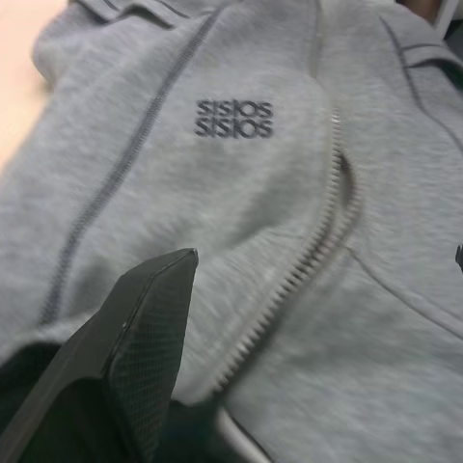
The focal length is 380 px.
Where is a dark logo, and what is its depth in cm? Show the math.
Pixel: (229, 118)
Edges: (197, 117), (271, 120)
Apparent span = √((271 - 197)² + (120 - 117)²) = 74 px
Physical span ≈ 4.0 cm
Distance = focal length × physical span / apparent span = 380 × 4.0 / 74 = 20.5 cm
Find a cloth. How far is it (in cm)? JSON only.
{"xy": [295, 139], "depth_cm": 20.1}
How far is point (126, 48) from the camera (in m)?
0.239
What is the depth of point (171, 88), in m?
0.216
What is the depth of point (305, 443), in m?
0.144
